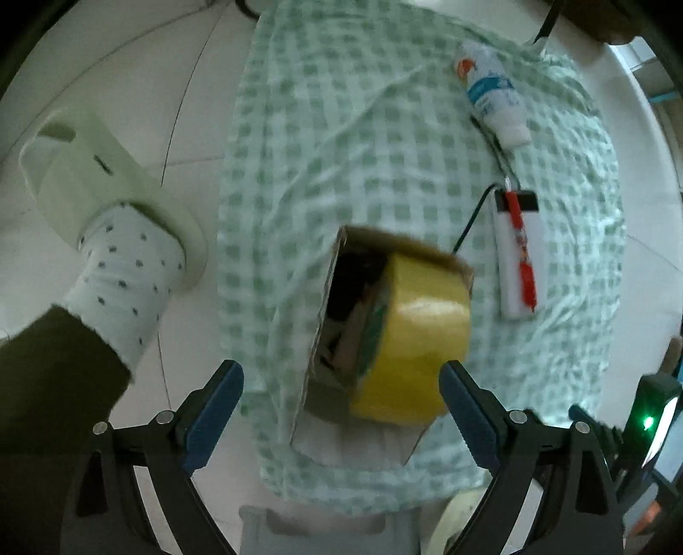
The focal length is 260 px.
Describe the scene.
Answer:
A green and white checked cloth is spread on a pale tiled floor, holding an open cardboard box with a yellow roll of tape in it, a white bottle, and a white device with a red strap and a black cable. A person's foot in a dotted sock and a pale slipper is on the left. Dark gripper fingers reach in from the bottom.
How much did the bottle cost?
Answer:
Can't tell from the photo.
Say the depth of the green checked cloth seen at (341, 149). Give it in centimetres.
Answer:
23.6 centimetres
Of the dotted sock seen at (124, 273) and the surface at (170, 309), which sits deeper in the scene?
Answer:
the surface at (170, 309)
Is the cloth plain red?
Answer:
No, it's green and white checked.
